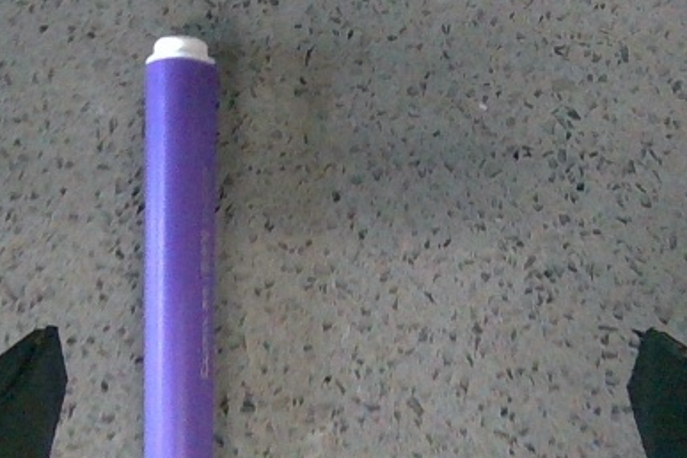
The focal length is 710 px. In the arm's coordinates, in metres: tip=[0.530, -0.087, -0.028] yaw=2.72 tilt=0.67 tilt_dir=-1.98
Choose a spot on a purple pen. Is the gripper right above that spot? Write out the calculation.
Purple pen: at (181, 272)
Going straight down, the gripper lands at: (312, 341)
Error right in the image ≈ -0.029 m
Error up in the image ≈ 0.014 m
Image right, in the arm's axes = (cos(yaw), sin(yaw)) = (cos(2.72), sin(2.72)) = (-0.912, 0.409)
Image up, in the arm's axes = (-sin(yaw), cos(yaw)) = (-0.409, -0.912)
Move = error right × image right + error up × image up = -0.029 × (-0.912, 0.409) + 0.014 × (-0.409, -0.912) = (0.021, -0.025) m
New position = tip + move = (0.530, -0.087) + (0.021, -0.025) = (0.551, -0.112) m
Length of the move = √(0.021² + (-0.025)²) = 0.033 m
Lined up (within 0.02 m)? 0.033 ≥ 0.02, so no
